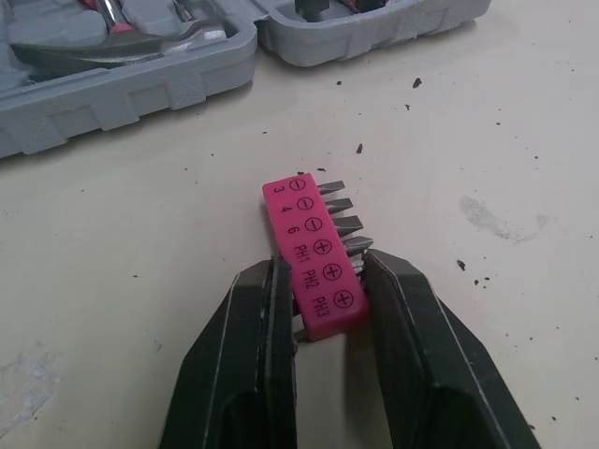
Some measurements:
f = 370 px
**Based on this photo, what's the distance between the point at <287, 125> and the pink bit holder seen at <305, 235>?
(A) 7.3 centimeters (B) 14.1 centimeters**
(A) 7.3 centimeters

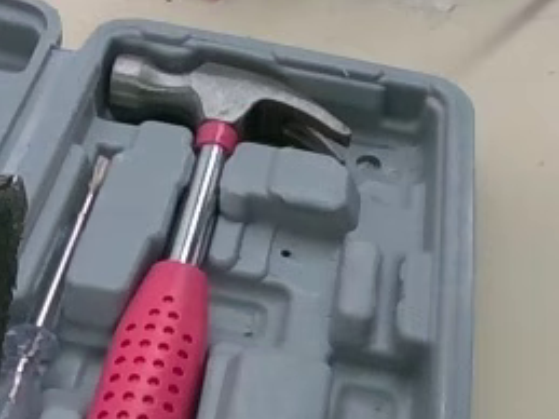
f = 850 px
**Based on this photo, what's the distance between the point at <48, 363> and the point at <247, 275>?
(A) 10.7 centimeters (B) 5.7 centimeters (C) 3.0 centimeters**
(B) 5.7 centimeters

